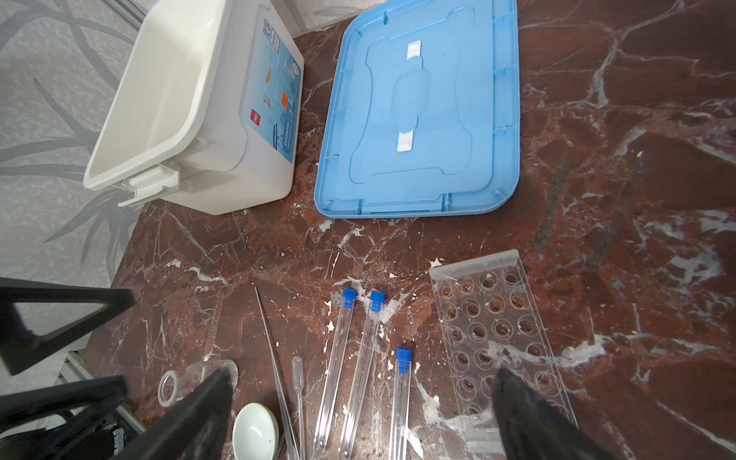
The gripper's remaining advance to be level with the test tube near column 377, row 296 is 164 millimeters.
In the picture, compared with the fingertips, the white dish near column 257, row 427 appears lower.
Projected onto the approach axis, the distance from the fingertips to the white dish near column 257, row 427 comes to 116 millimeters.
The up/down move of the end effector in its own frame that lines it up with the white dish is 244 millimeters down.
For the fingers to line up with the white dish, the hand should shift 117 millimeters left.
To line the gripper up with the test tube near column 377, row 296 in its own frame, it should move 24 millimeters right and 101 millimeters down.
